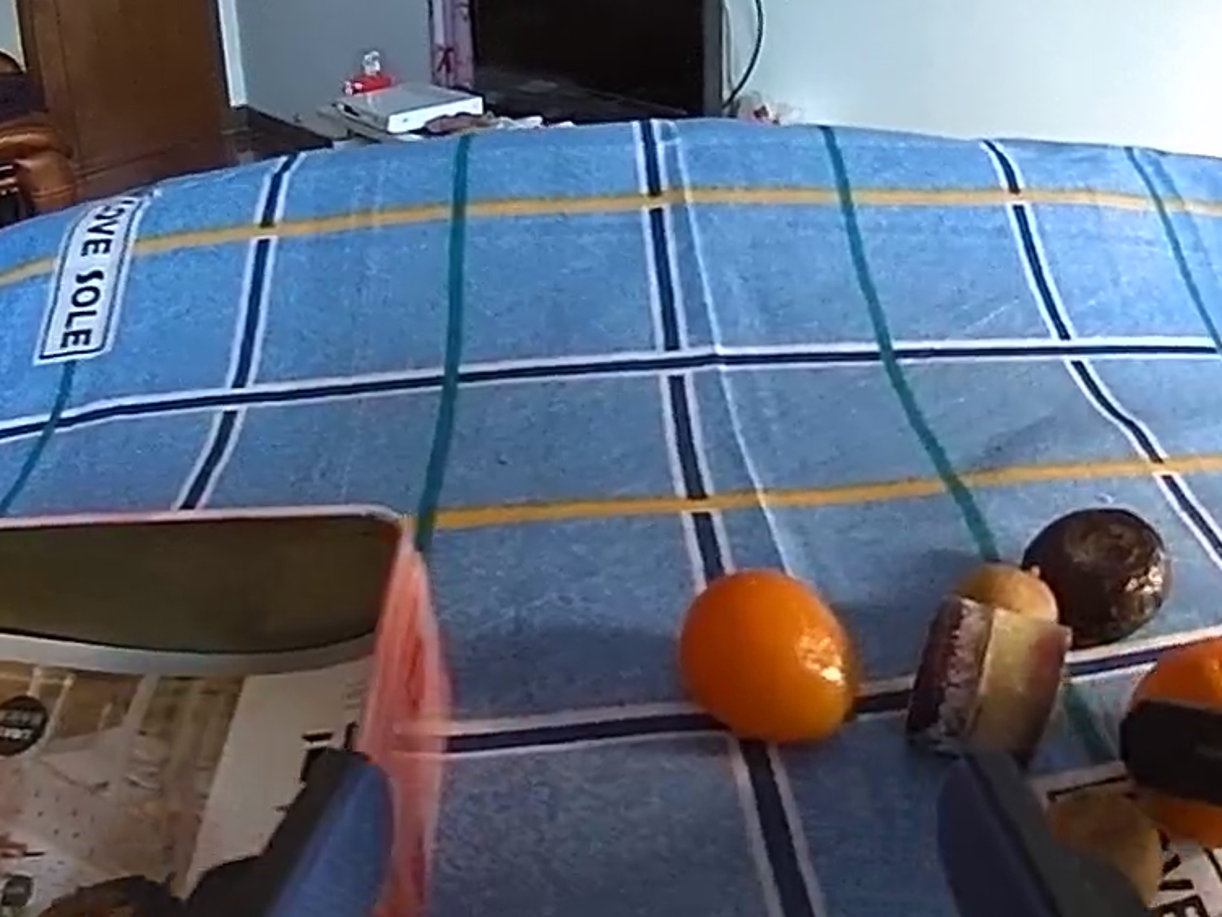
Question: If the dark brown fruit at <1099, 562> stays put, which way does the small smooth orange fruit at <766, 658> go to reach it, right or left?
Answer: Right.

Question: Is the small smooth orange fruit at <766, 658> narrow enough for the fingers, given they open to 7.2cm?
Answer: Yes.

